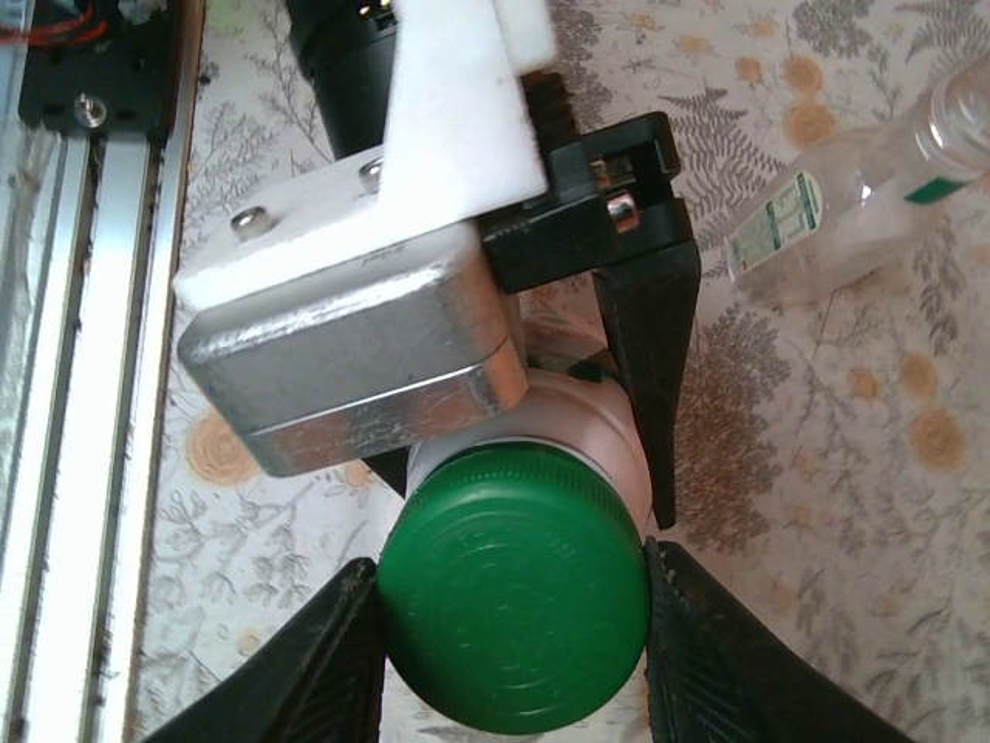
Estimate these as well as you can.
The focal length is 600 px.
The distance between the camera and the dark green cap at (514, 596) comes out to 85mm.
